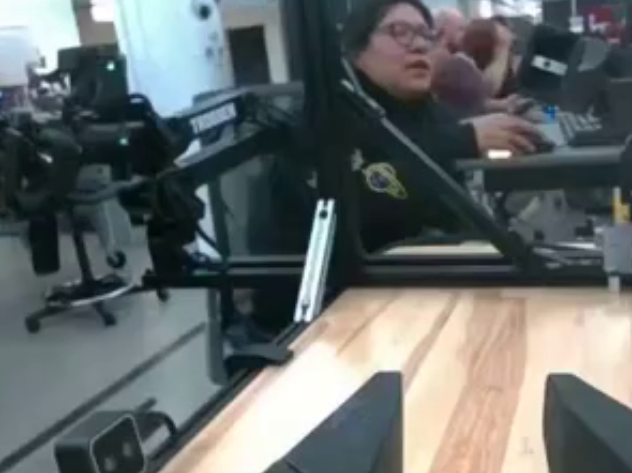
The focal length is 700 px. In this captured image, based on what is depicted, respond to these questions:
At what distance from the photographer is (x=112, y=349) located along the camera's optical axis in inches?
118.81

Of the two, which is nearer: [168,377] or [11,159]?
[11,159]

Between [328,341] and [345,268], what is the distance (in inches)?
6.48

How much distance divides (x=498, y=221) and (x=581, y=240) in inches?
4.73

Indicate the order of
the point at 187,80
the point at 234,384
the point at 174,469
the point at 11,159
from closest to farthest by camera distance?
the point at 174,469, the point at 234,384, the point at 11,159, the point at 187,80

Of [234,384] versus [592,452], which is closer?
[592,452]

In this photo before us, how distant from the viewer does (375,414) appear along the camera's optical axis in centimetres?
8.7

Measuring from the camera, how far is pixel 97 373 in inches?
109.24

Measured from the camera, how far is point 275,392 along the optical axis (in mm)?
573

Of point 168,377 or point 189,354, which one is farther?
point 189,354

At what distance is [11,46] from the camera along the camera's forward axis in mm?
4175

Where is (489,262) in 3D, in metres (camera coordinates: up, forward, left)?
(-0.030, 0.781, -0.200)

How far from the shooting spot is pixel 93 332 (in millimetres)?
3265

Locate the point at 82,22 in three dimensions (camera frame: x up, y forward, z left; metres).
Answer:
(1.292, 4.522, 1.393)

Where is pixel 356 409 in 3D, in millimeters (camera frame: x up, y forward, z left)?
(-23, 90, -5)

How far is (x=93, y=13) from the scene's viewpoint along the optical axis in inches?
175.98

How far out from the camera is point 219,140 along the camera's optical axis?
2.887 feet

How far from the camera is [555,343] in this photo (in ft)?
1.914

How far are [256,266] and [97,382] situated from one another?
2029mm

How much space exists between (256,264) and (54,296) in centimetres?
307.6

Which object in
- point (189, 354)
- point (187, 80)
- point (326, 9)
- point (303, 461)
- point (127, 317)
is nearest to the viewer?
point (303, 461)

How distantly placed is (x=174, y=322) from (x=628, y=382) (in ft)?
9.541

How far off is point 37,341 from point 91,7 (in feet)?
7.301
